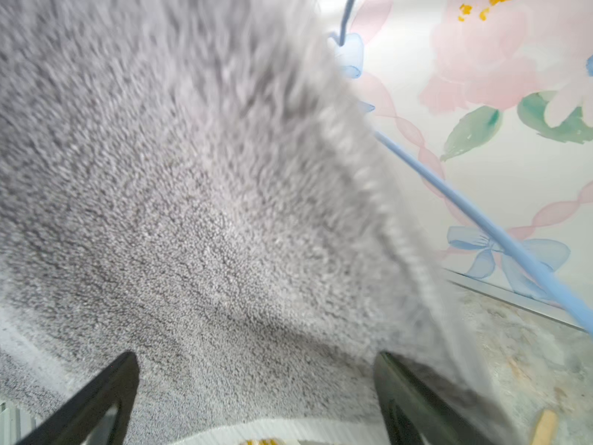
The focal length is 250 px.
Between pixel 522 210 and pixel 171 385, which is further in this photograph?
pixel 522 210

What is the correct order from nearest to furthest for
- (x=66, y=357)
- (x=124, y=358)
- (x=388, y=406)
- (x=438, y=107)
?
(x=124, y=358) → (x=388, y=406) → (x=66, y=357) → (x=438, y=107)

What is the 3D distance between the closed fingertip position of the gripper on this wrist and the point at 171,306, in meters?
0.050

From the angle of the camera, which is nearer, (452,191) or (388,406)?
(388,406)

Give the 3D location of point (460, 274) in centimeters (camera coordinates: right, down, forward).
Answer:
(31.9, 9.6, 55.2)

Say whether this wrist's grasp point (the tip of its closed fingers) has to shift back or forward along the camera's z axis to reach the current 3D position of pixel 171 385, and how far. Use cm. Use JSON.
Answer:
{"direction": "forward", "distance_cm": 4.5}

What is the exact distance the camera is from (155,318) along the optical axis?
11.4 centimetres

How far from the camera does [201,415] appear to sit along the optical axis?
0.151 meters

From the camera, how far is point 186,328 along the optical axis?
11.7 cm

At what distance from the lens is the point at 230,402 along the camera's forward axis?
14.1 centimetres

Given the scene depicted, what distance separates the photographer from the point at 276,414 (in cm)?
14.0

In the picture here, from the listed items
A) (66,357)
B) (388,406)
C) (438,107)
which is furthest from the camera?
(438,107)

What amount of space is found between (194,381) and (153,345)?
1.28 inches

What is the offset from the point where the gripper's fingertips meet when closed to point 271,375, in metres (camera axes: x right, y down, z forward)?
(0.001, 0.022, 0.032)

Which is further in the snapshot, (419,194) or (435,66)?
(419,194)

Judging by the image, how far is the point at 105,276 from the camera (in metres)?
0.100

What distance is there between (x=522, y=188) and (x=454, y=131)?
11.9 centimetres

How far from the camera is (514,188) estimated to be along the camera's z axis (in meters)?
0.414

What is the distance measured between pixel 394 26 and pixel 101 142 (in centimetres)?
43.1

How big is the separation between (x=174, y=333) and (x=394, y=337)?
0.101m

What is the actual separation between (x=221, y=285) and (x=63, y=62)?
8.4 centimetres

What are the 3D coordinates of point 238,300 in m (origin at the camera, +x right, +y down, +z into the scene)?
(-0.026, 0.032, 0.107)

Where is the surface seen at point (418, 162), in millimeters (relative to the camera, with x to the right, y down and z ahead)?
(206, -97, 469)

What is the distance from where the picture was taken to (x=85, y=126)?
59mm

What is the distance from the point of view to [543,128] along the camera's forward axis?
35.7cm

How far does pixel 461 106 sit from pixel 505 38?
0.250 feet

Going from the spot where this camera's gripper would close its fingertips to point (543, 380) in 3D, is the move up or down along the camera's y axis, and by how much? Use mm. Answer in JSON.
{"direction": "down", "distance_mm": 153}
